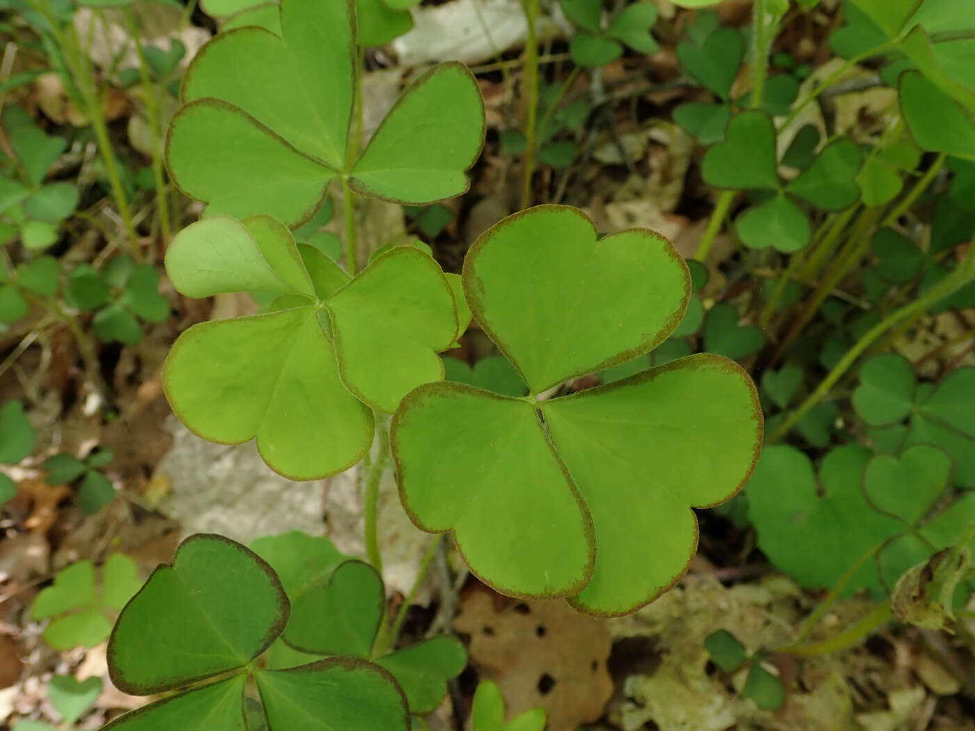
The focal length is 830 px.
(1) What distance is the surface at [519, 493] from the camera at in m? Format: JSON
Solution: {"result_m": 0.134}
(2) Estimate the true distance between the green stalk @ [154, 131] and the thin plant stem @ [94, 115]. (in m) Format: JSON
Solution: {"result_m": 0.016}
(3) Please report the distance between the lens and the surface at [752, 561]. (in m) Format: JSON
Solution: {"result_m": 0.219}
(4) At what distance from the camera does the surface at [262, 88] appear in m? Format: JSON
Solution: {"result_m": 0.152}
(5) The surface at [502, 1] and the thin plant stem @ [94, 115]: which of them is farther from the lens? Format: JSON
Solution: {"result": "surface at [502, 1]"}
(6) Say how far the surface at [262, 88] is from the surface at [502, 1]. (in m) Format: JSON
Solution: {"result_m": 0.167}
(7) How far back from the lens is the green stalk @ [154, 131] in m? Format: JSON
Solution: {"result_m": 0.237}
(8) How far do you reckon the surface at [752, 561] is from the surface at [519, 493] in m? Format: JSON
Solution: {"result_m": 0.111}
